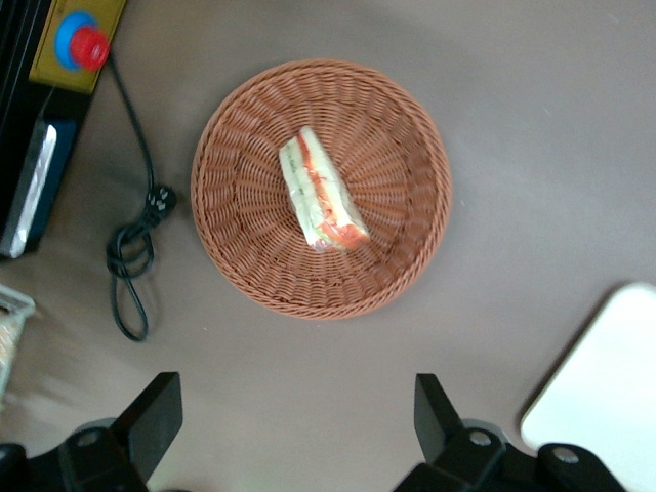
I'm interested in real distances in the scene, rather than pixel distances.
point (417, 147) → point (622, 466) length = 547 millimeters.
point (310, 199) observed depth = 400 millimeters.
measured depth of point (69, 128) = 454 millimeters.
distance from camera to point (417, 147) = 444 millimeters.
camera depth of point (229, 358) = 568 millimeters.
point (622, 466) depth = 568 millimeters.
